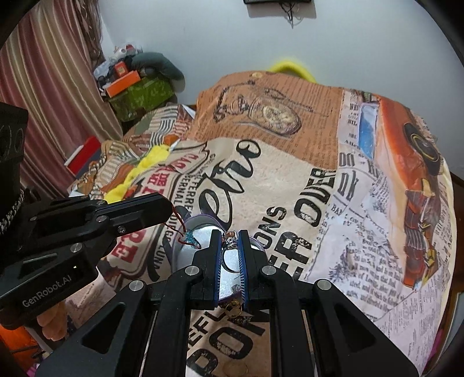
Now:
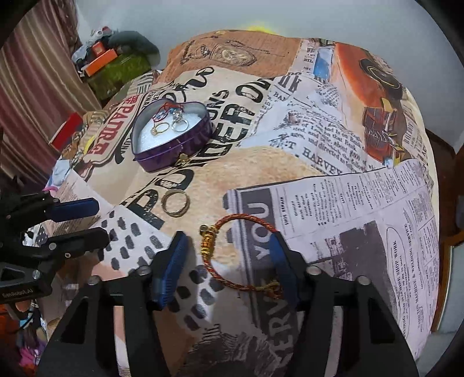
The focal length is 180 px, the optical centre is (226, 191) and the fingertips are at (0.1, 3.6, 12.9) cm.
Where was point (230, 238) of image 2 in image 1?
out of view
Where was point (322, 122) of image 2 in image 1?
[375, 260]
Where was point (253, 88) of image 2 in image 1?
[313, 206]
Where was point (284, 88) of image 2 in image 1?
[342, 196]
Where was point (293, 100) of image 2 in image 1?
[349, 212]
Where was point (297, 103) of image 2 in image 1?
[352, 218]
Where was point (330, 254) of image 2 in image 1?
out of view
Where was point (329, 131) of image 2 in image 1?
[378, 271]
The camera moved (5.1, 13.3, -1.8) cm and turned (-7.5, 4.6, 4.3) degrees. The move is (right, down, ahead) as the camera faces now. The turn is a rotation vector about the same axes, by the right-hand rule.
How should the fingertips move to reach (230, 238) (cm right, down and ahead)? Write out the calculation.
Match in image 1: out of view, so can't triangulate
Depth by eye ≈ 12.0 cm
Right of the camera = (x - centre x) * depth / focal length = (230 - 226) * 12.0 / 180 = 0.3 cm
Down from the camera = (y - centre y) * depth / focal length = (238 - 191) * 12.0 / 180 = 3.1 cm
From the fingertips = (right, down, depth) - fingertips = (0.3, 3.1, 12.0) - (0.1, 3.6, 12.9) = (0.2, -0.5, -0.9) cm
Is that point where the fingertips would close? yes
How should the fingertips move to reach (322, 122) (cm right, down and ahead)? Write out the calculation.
Match in image 1: (375, 260)
Lens distortion: too large to triangulate
Depth by eye ≈ 18.6 cm
Right of the camera ≈ 11.9 cm
Down from the camera ≈ -8.5 cm
From the fingertips = (right, down, depth) - fingertips = (11.9, -8.5, 18.6) - (0.1, 3.6, 12.9) = (11.8, -12.1, 5.7) cm
Is that point where the fingertips would close? no
